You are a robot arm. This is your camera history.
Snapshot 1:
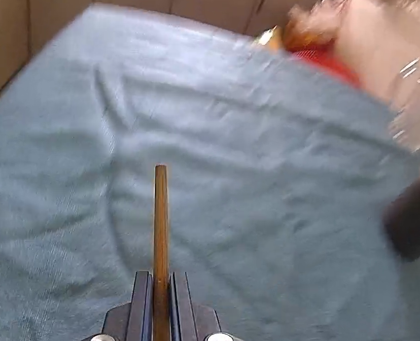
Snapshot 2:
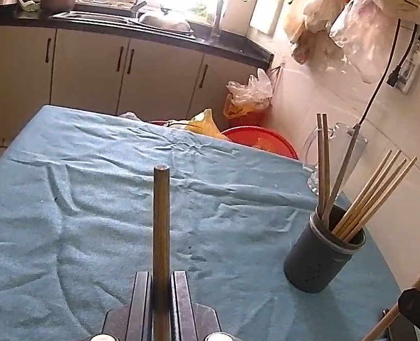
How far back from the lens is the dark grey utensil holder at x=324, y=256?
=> That's 36.5 centimeters.
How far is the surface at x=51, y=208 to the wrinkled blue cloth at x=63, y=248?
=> The distance is about 7.1 centimeters.
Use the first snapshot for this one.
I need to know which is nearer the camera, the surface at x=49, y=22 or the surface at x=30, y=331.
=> The surface at x=30, y=331, it seems.
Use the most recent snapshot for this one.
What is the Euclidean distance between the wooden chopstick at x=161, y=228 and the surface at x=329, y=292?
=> Best guess: 39.1 centimeters.
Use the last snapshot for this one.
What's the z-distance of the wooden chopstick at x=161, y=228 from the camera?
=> It's 10.7 centimeters away.
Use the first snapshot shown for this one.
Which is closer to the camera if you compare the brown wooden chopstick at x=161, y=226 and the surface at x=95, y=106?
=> Should be the brown wooden chopstick at x=161, y=226.
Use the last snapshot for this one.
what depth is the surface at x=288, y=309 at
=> About 36.0 centimeters from the camera.
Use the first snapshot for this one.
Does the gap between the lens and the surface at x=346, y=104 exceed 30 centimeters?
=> yep
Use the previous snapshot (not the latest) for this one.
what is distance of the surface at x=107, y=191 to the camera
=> The depth is 23.5 centimeters.
